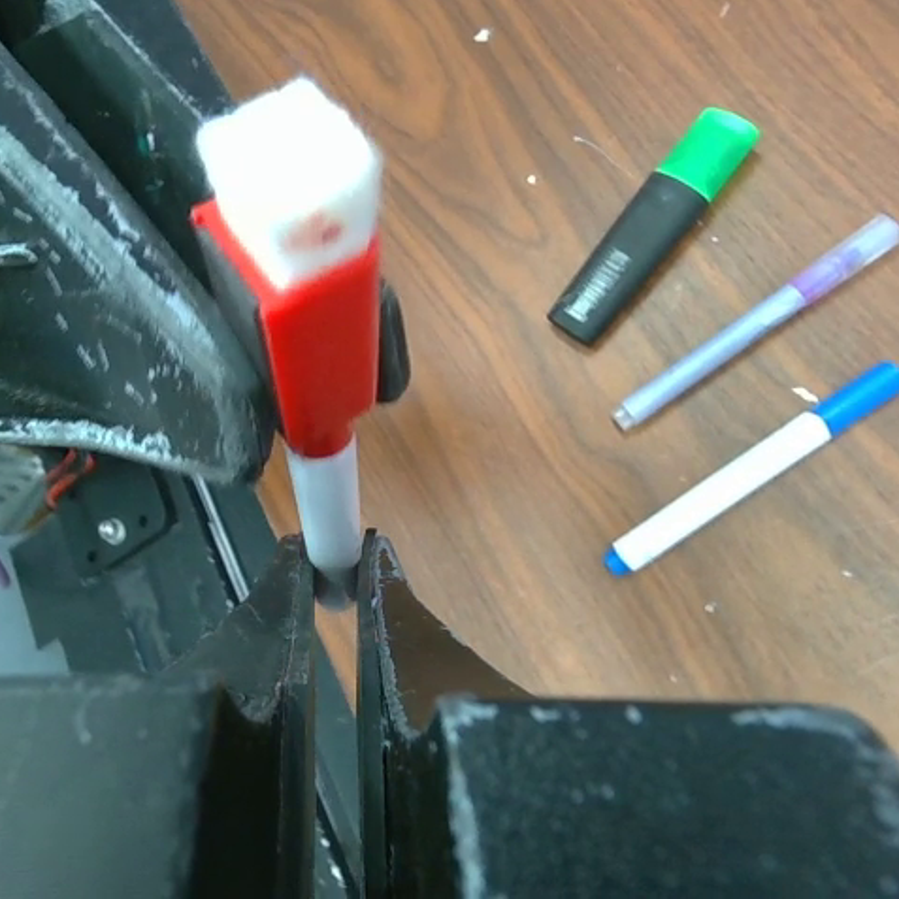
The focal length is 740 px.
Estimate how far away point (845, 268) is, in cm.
27.1
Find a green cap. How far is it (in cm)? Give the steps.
Position in the image: (720, 136)
Edges: (685, 183), (738, 117)
Size in pixels = √((738 - 685)² + (183 - 117)²) = 85 px
Real size ≈ 3.2 cm
Distance from the camera = focal length · real size / size in pixels = 740 · 3.2 / 85 = 27.9 cm
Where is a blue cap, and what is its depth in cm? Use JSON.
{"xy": [884, 381], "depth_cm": 25.9}
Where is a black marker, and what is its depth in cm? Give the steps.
Position in the image: (688, 181)
Edges: (567, 332), (738, 116)
Size in pixels = √((738 - 567)² + (332 - 116)²) = 275 px
Real size ≈ 10.5 cm
Distance from the camera = focal length · real size / size in pixels = 740 · 10.5 / 275 = 28.3 cm
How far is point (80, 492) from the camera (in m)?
0.421
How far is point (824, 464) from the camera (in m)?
0.271
